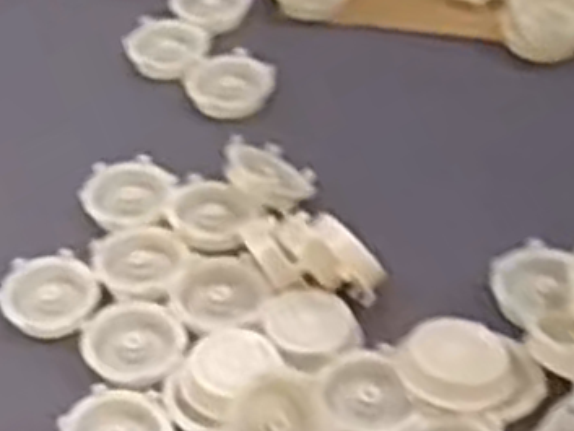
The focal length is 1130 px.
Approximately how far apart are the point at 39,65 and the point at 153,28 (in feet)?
0.290

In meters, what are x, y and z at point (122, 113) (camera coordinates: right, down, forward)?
(-0.119, -0.074, 0.816)

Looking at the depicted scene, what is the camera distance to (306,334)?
0.634 metres

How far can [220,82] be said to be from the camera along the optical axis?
2.664 feet

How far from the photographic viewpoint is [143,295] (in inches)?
26.03

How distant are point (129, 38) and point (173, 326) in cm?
27.8

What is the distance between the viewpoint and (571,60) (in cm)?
84.5

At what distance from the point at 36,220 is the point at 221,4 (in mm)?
250

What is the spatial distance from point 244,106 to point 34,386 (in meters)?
0.260

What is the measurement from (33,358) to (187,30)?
0.311m

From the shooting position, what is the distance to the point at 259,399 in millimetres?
582

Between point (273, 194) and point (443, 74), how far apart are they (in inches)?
8.35

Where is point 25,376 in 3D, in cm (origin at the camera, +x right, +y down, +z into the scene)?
(-15.0, 9.3, 63.5)

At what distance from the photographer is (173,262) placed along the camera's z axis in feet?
2.239

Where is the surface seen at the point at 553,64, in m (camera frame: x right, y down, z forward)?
(0.178, -0.103, 0.848)

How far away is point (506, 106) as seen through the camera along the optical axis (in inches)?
34.38

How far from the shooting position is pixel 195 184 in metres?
0.720

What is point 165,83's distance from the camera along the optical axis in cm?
81.9
